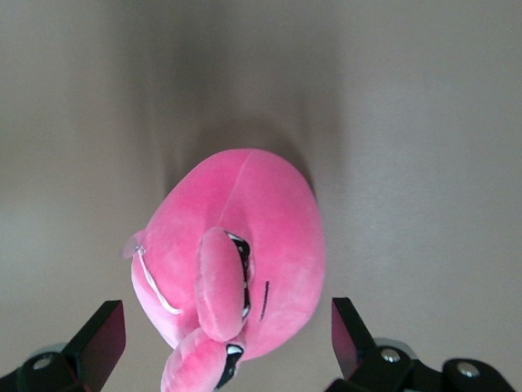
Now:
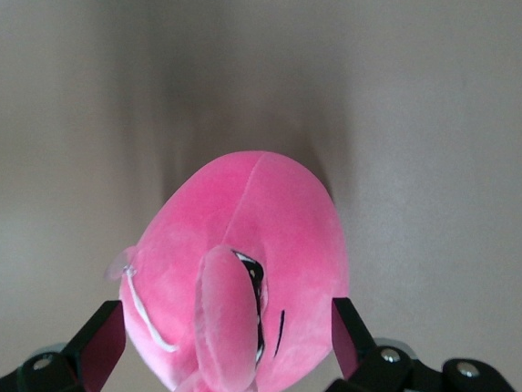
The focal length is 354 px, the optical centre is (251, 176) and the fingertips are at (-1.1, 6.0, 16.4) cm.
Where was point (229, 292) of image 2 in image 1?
[222, 261]
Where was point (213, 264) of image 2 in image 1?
[209, 241]
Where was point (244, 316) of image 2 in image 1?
[233, 280]
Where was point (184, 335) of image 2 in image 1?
[186, 301]
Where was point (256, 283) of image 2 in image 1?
[243, 256]
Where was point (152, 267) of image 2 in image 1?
[159, 247]
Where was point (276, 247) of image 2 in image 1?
[261, 229]
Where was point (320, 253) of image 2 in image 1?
[298, 235]
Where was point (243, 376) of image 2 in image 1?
[233, 325]
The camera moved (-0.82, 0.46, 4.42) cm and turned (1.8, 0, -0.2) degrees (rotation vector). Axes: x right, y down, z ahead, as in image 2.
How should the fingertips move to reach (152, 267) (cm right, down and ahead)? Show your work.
Match in image 1: (159, 247)
Lens distortion: small
Corrected for the turn = (159, 247) rotated by (-1.8, 0, 0.2) degrees = (158, 258)
Parallax in y = 258 - 267 = -9 px, too small to triangulate
Depth by eye ~ 20.5 cm
Right of the camera = (x - centre x) * depth / focal length = (152 - 251) * 20.5 / 354 = -5.7 cm
Down from the camera = (y - centre y) * depth / focal length = (267 - 176) * 20.5 / 354 = 5.3 cm
From the fingertips = (right, down, depth) - fingertips = (-5.7, 5.3, 20.5) - (-1.1, 6.0, 16.4) = (-4.6, -0.7, 4.1) cm
Is that point where the fingertips would close? no
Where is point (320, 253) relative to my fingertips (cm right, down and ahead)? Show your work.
Match in image 1: (298, 235)
Lens distortion: small
Corrected for the turn = (298, 235) rotated by (-1.8, 0, 0.2) degrees = (298, 247)
Parallax in x = 298 - 320 = -22 px
Pixels from centre = 298 - 251 = 47 px
Depth = (focal length * move right - pixels from centre * move ahead) / parallax = (354 * (-0.82) - 47 * 4.42) / (-22) = (-290.28 - 207.74) / (-22) = -498.02 / (-22) = 22.6 cm
Right of the camera = (x - centre x) * depth / focal length = (320 - 251) * 22.6 / 354 = 4.4 cm
Down from the camera = (y - centre y) * depth / focal length = (253 - 176) * 22.6 / 354 = 4.9 cm
From the fingertips = (right, down, depth) - fingertips = (4.4, 4.9, 22.6) - (-1.1, 6.0, 16.4) = (5.5, -1.1, 6.2) cm
Is that point where the fingertips would close? no
